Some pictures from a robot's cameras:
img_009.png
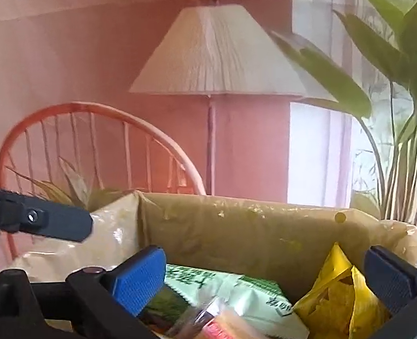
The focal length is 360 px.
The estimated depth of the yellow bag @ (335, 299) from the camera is 9.2 inches.
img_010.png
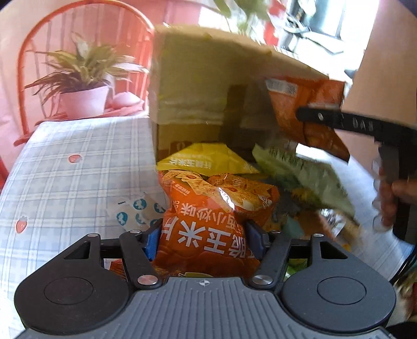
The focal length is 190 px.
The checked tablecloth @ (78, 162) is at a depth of 11.5 inches.
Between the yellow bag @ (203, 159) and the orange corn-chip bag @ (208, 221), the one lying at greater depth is the yellow bag.
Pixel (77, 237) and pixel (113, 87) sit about 16.5 inches from each other.
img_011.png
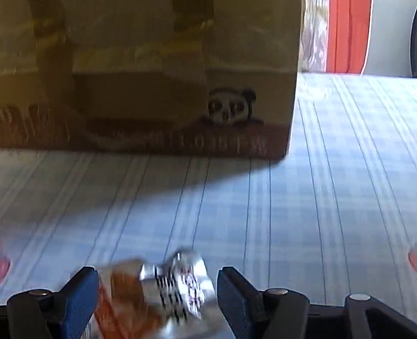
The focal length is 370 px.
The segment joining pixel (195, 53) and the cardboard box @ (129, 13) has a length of 2.1 inches.
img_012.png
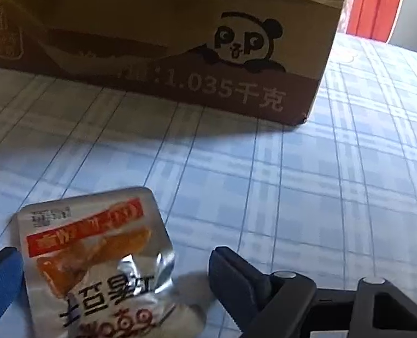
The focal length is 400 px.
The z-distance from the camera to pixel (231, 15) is 8.2 inches.
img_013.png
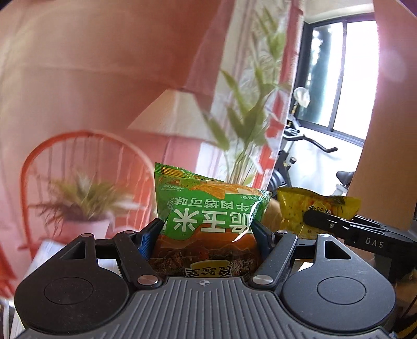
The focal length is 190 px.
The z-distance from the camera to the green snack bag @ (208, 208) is 4.7 inches.
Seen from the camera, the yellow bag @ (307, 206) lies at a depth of 10.1 inches.
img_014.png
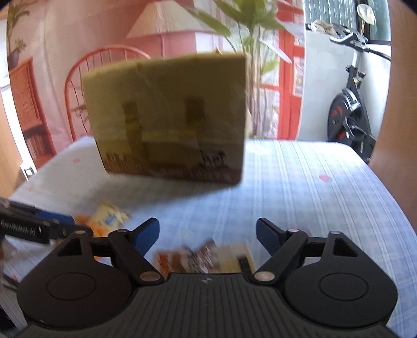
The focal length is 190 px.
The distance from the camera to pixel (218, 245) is 9.2 inches.
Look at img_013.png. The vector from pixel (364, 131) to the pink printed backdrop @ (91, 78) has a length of 64.9 inches.
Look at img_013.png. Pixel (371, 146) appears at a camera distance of 19.4 inches.
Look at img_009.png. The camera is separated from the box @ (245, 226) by 14.1 inches.
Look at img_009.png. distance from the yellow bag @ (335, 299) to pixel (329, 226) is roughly 3.9 inches
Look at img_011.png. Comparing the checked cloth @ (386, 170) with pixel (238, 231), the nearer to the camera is pixel (238, 231).
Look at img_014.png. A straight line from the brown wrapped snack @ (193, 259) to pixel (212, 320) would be 6.8 inches long.
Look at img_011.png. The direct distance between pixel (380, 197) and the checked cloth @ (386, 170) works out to 1.6 inches.
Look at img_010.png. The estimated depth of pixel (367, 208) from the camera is 13.2 inches.
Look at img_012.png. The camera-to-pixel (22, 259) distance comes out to 5.8 inches.
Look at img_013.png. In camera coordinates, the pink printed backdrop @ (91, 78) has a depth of 13.4 inches.
